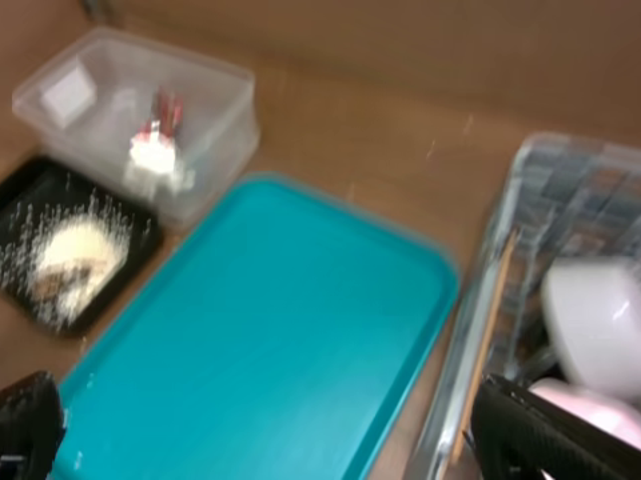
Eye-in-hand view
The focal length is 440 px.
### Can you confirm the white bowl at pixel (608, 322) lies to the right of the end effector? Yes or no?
yes

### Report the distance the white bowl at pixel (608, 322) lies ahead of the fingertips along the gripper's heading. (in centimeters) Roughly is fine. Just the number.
19

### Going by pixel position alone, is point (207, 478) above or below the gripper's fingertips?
below

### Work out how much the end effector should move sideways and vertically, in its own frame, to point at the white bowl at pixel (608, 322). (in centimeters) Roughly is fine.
25 right, then 11 down

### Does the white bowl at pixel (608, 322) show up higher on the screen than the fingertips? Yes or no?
yes

